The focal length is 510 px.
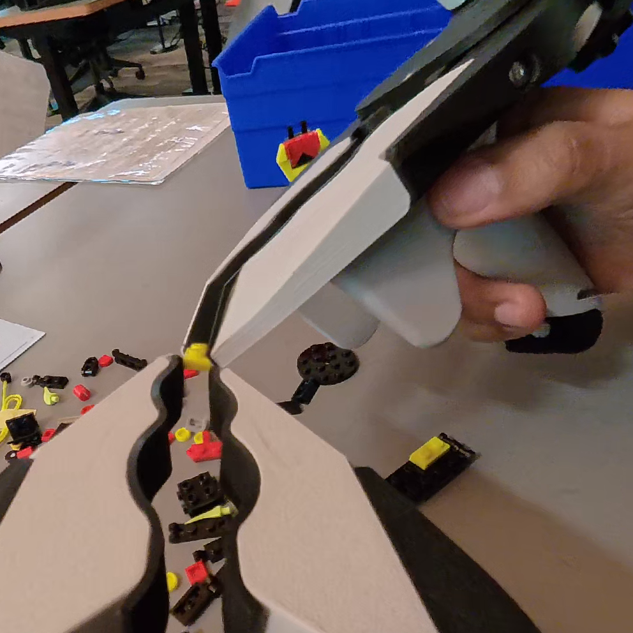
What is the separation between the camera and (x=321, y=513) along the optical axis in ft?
0.268

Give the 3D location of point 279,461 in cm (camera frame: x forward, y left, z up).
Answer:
(9.3, 0.8, -2.7)

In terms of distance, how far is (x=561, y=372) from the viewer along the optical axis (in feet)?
0.921

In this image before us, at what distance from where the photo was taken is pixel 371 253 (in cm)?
15.6

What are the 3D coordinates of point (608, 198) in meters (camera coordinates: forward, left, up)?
(0.185, -0.082, 0.031)

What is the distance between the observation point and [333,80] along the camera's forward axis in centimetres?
43.1

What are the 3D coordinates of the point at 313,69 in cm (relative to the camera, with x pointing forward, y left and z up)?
(42.6, 1.1, 17.3)

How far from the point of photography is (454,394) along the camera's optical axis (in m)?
0.271

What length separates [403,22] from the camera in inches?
23.15

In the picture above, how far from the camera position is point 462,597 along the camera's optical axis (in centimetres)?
7.1

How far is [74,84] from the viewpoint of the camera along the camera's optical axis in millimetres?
3452

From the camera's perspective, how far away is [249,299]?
139 millimetres
